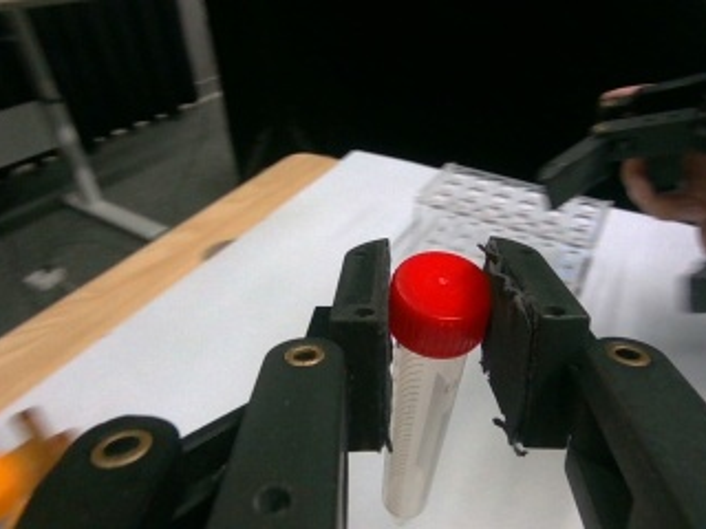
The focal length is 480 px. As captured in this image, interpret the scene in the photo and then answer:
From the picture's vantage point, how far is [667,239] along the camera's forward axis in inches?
18.77

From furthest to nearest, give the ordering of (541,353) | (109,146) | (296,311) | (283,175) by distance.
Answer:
1. (109,146)
2. (283,175)
3. (296,311)
4. (541,353)

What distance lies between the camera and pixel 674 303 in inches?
15.76

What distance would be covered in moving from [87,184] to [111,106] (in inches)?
28.28

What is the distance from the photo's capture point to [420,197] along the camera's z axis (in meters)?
0.415

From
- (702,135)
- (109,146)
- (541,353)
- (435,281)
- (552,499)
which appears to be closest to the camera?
(541,353)

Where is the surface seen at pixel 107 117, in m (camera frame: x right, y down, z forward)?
(-1.094, -0.658, 2.234)

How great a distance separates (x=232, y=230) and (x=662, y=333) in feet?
1.442

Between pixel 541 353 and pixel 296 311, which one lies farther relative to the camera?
pixel 296 311

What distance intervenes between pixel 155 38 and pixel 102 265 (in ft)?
4.285

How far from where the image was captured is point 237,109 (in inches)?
59.39

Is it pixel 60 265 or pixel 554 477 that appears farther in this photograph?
pixel 60 265

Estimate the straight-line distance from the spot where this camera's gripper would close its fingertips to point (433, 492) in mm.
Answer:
213

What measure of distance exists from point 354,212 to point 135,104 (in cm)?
216.5

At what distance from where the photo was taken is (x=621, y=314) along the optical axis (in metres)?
0.393

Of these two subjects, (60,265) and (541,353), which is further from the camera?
(60,265)

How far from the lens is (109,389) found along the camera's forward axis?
35.3 cm

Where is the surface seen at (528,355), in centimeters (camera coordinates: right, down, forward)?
(2.7, 1.4, 7.1)

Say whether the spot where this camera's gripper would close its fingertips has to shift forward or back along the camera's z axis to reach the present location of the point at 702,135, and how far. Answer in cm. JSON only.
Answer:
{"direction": "forward", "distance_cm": 10.9}

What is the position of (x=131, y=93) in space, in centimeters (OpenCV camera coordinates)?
(-101.4, -78.8, 228.9)

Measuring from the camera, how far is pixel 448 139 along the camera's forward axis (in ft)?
3.921

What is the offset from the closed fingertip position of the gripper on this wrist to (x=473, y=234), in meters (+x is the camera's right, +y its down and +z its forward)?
(0.088, -0.034, 0.304)

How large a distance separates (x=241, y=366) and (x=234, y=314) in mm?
61

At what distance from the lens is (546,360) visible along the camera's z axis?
0.070 metres

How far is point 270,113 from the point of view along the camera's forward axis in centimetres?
154.8

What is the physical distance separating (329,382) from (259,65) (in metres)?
1.522

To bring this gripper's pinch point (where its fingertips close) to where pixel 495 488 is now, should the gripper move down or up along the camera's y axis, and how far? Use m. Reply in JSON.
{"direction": "down", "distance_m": 0.127}
